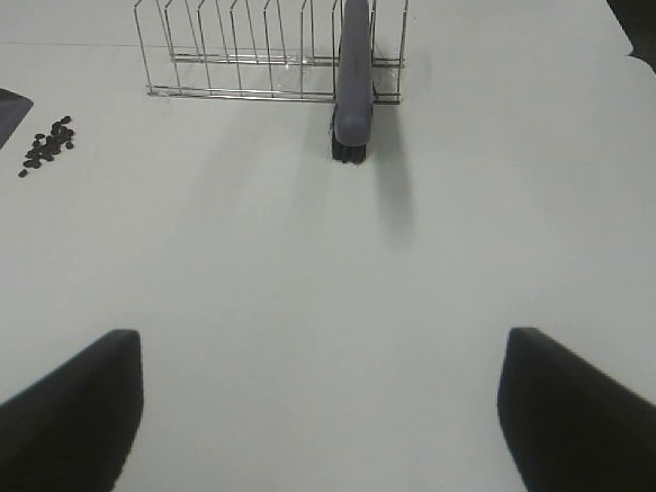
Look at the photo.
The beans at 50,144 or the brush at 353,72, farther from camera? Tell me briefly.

I think the beans.

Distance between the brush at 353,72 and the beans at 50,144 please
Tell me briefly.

approx 33.2 cm

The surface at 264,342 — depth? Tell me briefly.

Estimated at 42.2 cm.

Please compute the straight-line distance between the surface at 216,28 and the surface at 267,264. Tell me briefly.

Roughly 44.4 cm.

